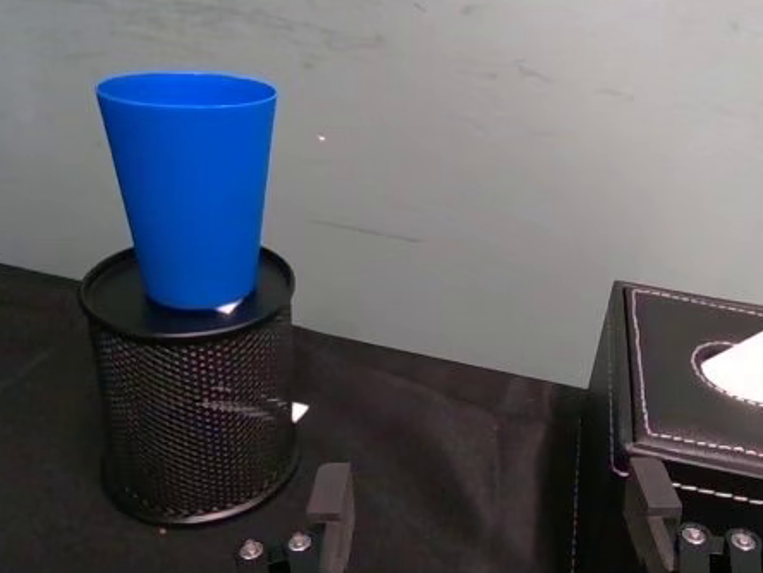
- More than 0.1 metres wide: is that true of the blue cup? Yes or no?
- No.
- Find the depth of the blue cup. Use a full sentence.
- The blue cup appears at a camera distance of 0.225 metres.
- Looking at this picture, how long is the blue cup? Use a full sentence.
- The estimate for the length of the blue cup is 0.098 metres.
